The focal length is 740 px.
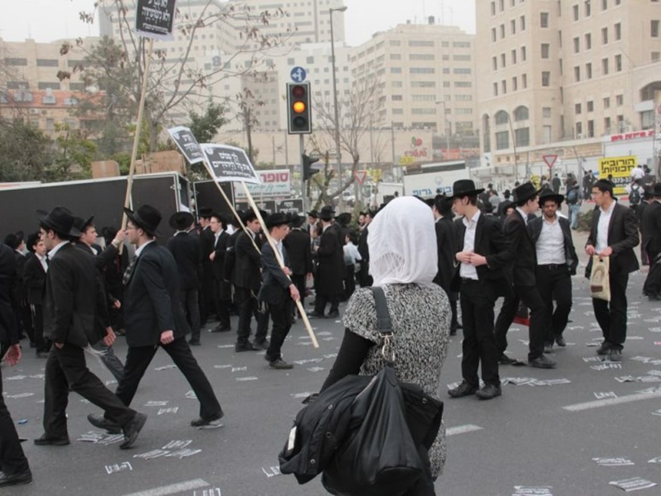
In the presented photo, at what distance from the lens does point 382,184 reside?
46.5 m

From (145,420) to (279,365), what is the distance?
10.2 ft

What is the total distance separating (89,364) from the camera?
1003 cm

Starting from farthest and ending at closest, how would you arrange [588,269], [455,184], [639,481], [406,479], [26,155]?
1. [26,155]
2. [588,269]
3. [455,184]
4. [639,481]
5. [406,479]

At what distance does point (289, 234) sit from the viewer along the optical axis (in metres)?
12.7

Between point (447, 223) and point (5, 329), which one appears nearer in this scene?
point (5, 329)

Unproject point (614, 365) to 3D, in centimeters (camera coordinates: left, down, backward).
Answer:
(-315, 130, -819)

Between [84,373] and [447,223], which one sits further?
[447,223]

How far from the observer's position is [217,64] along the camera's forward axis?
30.8m

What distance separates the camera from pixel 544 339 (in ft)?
29.1

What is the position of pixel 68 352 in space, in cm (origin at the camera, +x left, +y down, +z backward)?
(208, 83, -590)

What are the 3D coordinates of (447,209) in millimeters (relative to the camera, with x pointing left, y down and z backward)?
(-1700, -559, -10769)

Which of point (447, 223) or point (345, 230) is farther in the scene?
point (345, 230)

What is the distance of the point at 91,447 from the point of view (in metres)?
6.08

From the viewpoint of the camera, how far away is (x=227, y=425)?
6.54 meters

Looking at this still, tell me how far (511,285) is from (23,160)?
2522 centimetres

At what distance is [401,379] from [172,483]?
2.78 meters

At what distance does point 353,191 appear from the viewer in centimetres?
7324

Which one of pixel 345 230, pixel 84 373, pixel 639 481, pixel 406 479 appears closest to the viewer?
pixel 406 479

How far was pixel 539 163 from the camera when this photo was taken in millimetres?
73595

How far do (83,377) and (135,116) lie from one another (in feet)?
90.7

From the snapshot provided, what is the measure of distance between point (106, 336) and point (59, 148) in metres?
33.7

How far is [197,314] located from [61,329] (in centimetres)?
556
